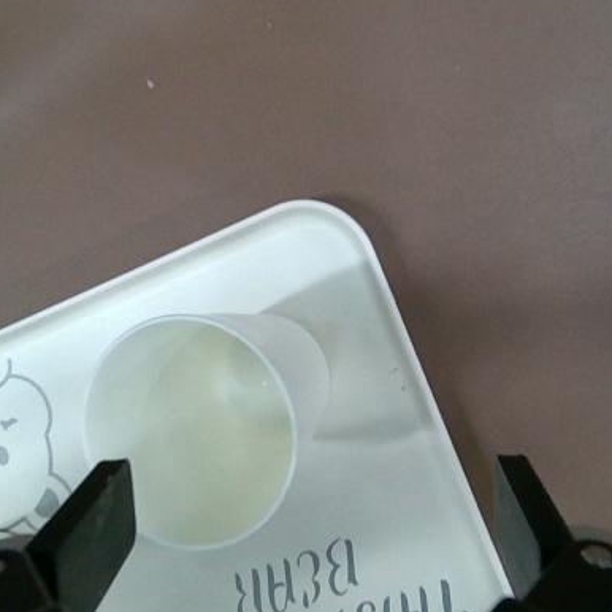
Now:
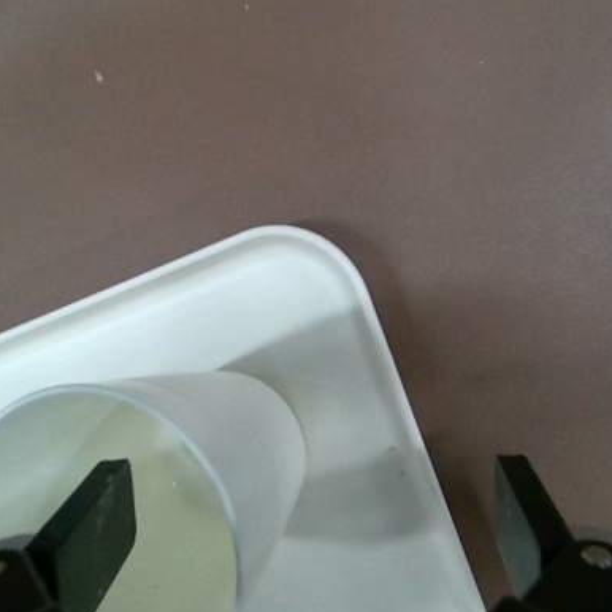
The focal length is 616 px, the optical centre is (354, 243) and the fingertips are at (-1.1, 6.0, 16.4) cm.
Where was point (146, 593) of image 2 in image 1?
[216, 475]
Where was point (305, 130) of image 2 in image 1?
[320, 124]
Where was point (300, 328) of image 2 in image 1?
[322, 280]
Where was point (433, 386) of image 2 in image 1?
[427, 320]
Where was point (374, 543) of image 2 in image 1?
[384, 441]
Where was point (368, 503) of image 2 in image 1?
[378, 410]
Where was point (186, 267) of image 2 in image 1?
[230, 235]
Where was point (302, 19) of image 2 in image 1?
[314, 34]
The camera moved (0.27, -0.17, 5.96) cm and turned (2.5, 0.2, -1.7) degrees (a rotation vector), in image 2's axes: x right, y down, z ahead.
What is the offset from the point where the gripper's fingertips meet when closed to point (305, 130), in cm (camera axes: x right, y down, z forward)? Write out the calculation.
Match in image 1: (320, 124)
Lens distortion: small
Corrected for the turn = (320, 124) rotated by (-2.5, -0.2, 1.7) degrees = (321, 151)
Parallax in y = 151 − 130 = 21 px
Pixels from centre = 151 − 243 = -92 px
Depth = (focal length × move down − pixels from centre × move ahead) / parallax = (616 × (-0.17) − (-92) × 5.96) / 21 = (-104.72 − (-548.32)) / 21 = 443.6 / 21 = 21.1 cm
Right of the camera = (x − centre x) × depth / focal length = (305 − 354) × 21.1 / 616 = -1.7 cm
Down from the camera = (y − centre y) × depth / focal length = (130 − 243) × 21.1 / 616 = -3.9 cm
Offset = (right, down, depth) − fingertips = (-1.7, -3.9, 21.1) − (-1.1, 6.0, 16.4) = (-0.6, -9.9, 4.7) cm
Between the fingers? no
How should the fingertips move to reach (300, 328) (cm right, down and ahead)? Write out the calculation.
Match in image 1: (322, 280)
Lens distortion: small
Corrected for the turn = (322, 280) rotated by (-2.5, -0.2, 1.7) degrees = (318, 306)
Parallax in y = 306 − 328 = -22 px
Pixels from centre = 306 − 243 = 63 px
Depth = (focal length × move down − pixels from centre × move ahead) / parallax = (616 × (-0.17) − 63 × 5.96) / (-22) = (-104.72 − 375.48) / (-22) = -480.2 / (-22) = 21.8 cm
Right of the camera = (x − centre x) × depth / focal length = (300 − 354) × 21.8 / 616 = -1.9 cm
Down from the camera = (y − centre y) × depth / focal length = (328 − 243) × 21.8 / 616 = 3.0 cm
Offset = (right, down, depth) − fingertips = (-1.9, 3.0, 21.8) − (-1.1, 6.0, 16.4) = (-0.8, -3.0, 5.4) cm
Between the fingers? no
